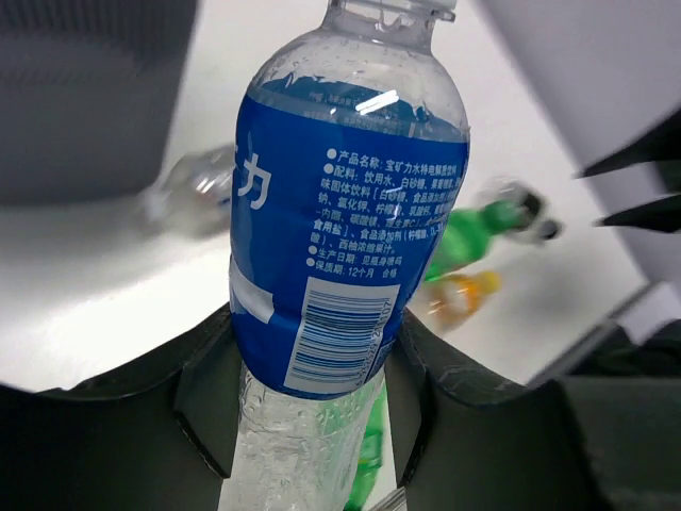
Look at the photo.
The blue-labelled bottle @ (341, 254) appears at a camera distance of 3.4 in.
Comparing the surface at (549, 109) with the surface at (322, 147), the object at greater depth is the surface at (549, 109).
Looking through the camera, the surface at (22, 196) is about 14.6 in away.
Comparing the surface at (582, 174) with the surface at (558, 87), the nearer to the camera is the surface at (582, 174).
